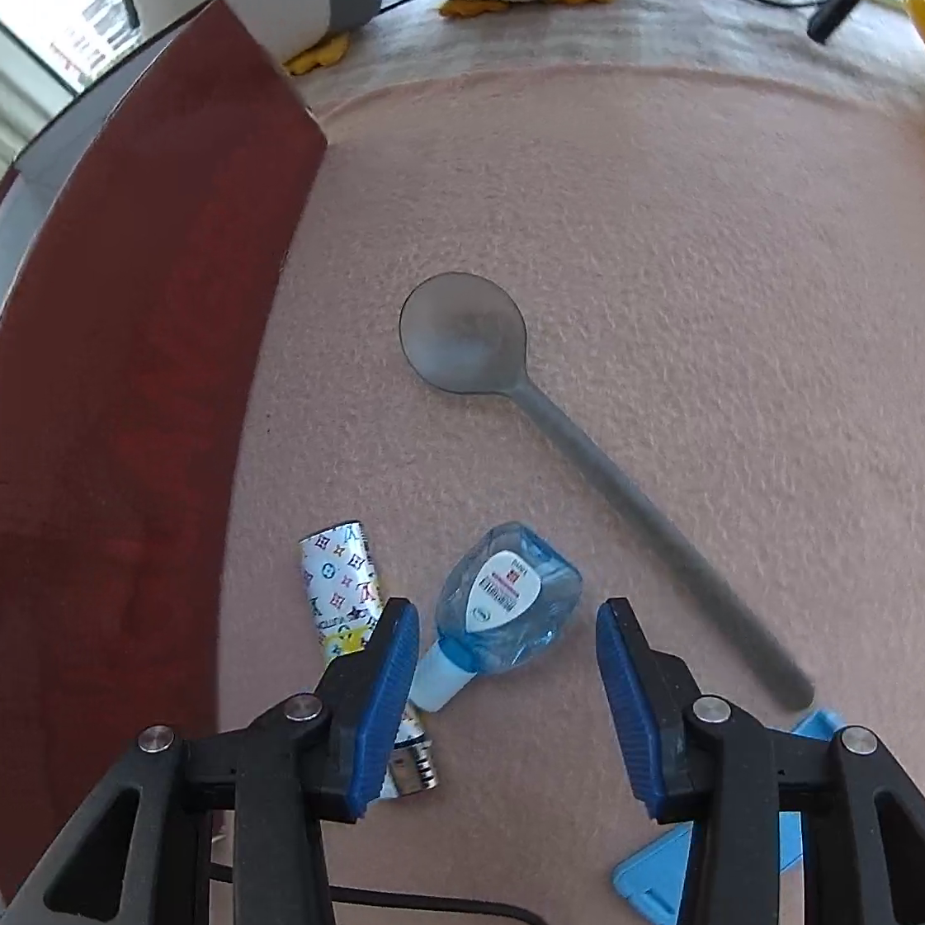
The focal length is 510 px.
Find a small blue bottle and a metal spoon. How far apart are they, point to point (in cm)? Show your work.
Small blue bottle: at (510, 597), depth ~ 11.8 cm
Metal spoon: at (460, 325), depth ~ 14.8 cm
Offset in the image plane ~ 7.5 cm
Depth offset = 14.8 - 11.8 = 3.0 cm
Distance = sqrt(offset in the image plane**2 + depth offset**2) = sqrt(7.5**2 + 3.0**2) = 8.1 cm
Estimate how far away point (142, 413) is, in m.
0.123
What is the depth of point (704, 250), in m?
0.146
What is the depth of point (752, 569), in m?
0.125
